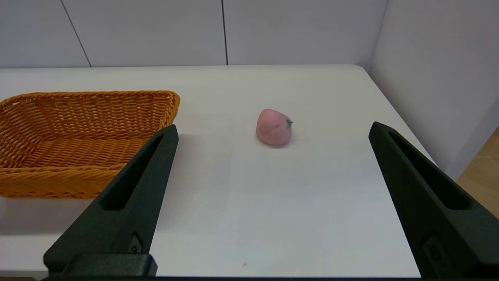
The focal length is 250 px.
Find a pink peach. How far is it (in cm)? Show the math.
Pixel: (274, 127)
Edges: (257, 124), (291, 131)
Size in pixels = sqrt((291 - 257)^2 + (131 - 124)^2) = 35 px
True size ≈ 5.4 cm
Distance from the camera = focal length * true size / size in pixels = 250 * 5.4 / 35 = 38.6 cm
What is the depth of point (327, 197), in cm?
31.5
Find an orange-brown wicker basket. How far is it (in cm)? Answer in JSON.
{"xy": [81, 136], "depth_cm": 42.0}
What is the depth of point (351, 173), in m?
0.34
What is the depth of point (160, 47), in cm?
63.2
